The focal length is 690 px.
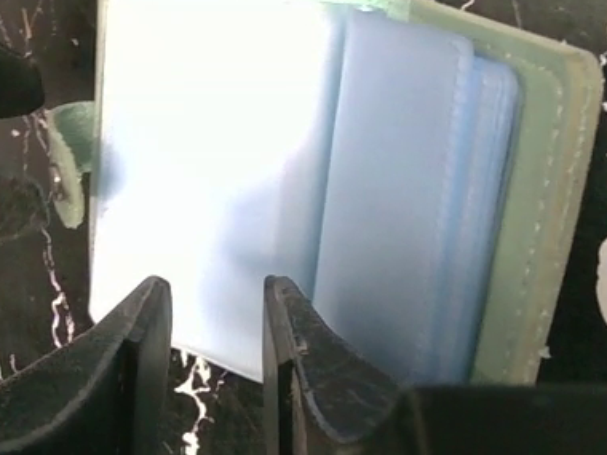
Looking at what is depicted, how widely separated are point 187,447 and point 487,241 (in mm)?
128

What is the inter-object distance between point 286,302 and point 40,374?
0.047m

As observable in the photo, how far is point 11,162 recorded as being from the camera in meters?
0.226

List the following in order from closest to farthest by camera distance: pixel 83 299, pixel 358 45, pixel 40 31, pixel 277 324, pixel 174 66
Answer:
pixel 277 324 → pixel 358 45 → pixel 174 66 → pixel 40 31 → pixel 83 299

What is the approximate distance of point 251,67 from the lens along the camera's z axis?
0.517 feet

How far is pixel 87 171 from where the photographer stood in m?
0.189

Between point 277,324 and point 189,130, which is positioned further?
point 189,130

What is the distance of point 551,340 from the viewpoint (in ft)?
0.499

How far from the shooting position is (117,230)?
183 mm

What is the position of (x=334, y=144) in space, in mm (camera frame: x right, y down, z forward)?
(6, -18, 151)

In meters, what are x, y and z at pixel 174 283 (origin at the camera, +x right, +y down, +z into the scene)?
(-0.034, 0.015, 0.181)

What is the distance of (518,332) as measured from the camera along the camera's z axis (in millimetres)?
147

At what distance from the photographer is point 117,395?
0.292 feet

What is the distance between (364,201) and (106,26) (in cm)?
8.2

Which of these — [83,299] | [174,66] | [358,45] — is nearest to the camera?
[358,45]

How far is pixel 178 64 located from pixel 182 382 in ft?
0.329

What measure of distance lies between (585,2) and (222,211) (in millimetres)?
90

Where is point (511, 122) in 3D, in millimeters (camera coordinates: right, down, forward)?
(39, -20, 135)

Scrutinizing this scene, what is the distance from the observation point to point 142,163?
0.576ft

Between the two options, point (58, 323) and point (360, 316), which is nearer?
point (360, 316)

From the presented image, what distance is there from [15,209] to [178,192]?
4.1 cm

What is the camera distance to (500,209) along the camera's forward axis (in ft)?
0.462
